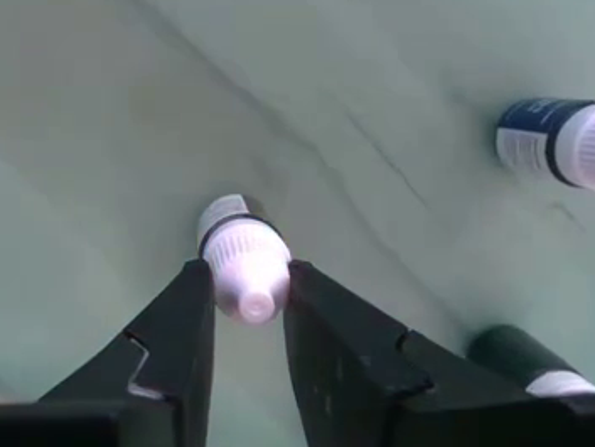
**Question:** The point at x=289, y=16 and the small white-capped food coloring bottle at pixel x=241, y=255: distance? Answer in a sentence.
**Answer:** The Euclidean distance from the point at x=289, y=16 to the small white-capped food coloring bottle at pixel x=241, y=255 measures 6.4 cm.

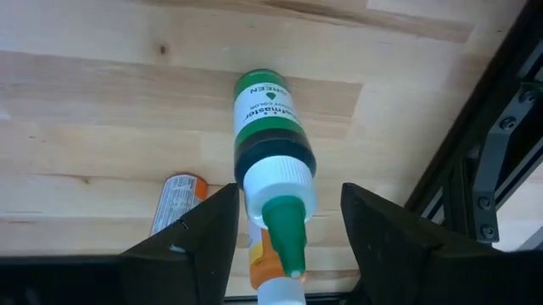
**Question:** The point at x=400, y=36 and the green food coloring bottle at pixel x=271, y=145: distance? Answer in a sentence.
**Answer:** The Euclidean distance from the point at x=400, y=36 to the green food coloring bottle at pixel x=271, y=145 measures 11.6 cm.

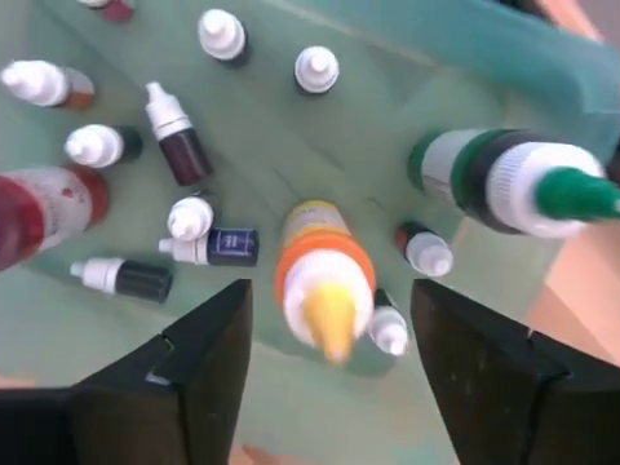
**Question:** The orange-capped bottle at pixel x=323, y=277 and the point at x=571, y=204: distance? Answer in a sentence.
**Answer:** The Euclidean distance from the orange-capped bottle at pixel x=323, y=277 to the point at x=571, y=204 measures 6.7 cm.

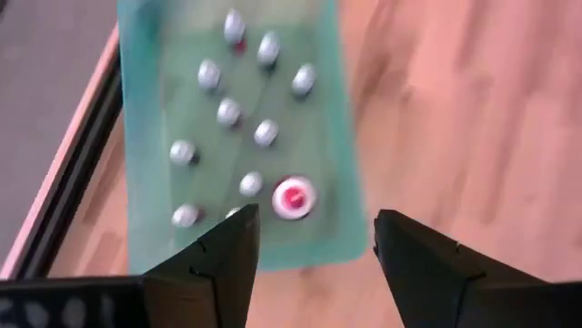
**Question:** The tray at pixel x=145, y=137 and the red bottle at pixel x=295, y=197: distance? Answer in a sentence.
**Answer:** The Euclidean distance from the tray at pixel x=145, y=137 to the red bottle at pixel x=295, y=197 measures 15.6 cm.

